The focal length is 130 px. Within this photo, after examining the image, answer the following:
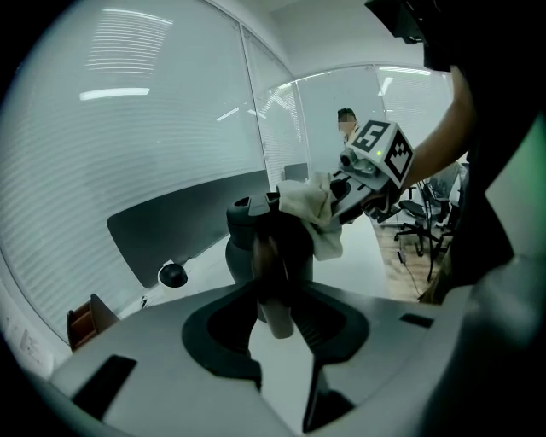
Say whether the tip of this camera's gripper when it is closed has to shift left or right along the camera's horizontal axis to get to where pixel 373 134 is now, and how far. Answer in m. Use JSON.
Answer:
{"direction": "right", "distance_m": 0.132}

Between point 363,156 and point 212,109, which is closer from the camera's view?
point 363,156

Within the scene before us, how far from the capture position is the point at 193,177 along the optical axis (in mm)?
466

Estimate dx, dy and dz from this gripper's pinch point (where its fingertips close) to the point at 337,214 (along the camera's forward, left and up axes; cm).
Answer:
(5.7, -8.1, 5.9)

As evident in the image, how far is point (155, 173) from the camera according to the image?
13.42 inches

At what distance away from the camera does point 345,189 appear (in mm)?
187

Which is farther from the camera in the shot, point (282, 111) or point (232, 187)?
point (282, 111)

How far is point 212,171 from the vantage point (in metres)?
0.543

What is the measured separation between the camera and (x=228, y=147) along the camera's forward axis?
1.966 ft

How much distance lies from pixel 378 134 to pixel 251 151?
747 mm

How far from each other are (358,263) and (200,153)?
695 millimetres

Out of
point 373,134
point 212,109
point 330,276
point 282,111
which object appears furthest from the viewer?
point 282,111

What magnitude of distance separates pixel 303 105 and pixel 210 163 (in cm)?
179.8

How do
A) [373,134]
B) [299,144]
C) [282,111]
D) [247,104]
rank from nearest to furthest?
[373,134] < [247,104] < [282,111] < [299,144]

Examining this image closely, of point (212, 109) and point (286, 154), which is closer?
point (212, 109)

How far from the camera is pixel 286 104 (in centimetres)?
110.6

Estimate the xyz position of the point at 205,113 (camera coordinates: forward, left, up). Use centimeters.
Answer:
(45.6, 31.2, 48.3)

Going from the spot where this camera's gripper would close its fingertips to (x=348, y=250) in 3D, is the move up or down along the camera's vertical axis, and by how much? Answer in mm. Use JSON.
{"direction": "down", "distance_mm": 41}

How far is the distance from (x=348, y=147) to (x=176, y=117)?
0.604 m

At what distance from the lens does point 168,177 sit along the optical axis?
382mm

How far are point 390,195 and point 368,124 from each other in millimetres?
114

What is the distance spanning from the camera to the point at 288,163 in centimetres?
119.3

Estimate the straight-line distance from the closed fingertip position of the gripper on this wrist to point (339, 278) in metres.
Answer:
0.226

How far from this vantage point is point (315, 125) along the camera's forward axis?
153.9 centimetres

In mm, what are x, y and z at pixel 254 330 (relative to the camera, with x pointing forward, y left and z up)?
(190, 33, -205)

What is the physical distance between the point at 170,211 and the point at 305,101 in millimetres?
2102

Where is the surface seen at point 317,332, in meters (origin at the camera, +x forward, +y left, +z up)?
(0.065, -0.029, -0.075)
